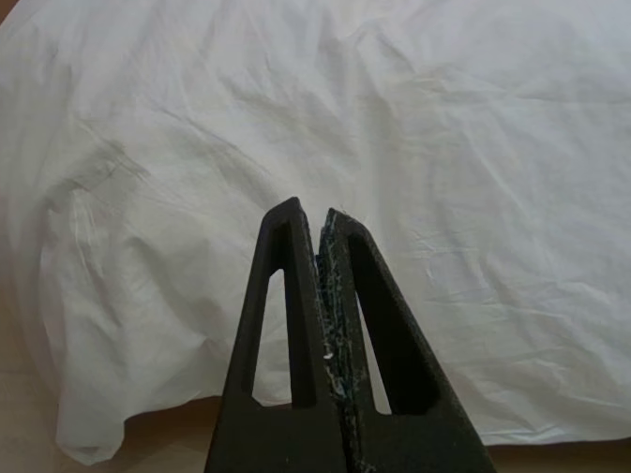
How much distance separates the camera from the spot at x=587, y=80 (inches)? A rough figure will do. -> 21 inches
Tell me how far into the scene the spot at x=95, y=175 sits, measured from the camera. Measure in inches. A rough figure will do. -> 21 inches
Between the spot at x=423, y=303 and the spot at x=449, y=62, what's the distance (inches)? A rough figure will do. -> 9 inches
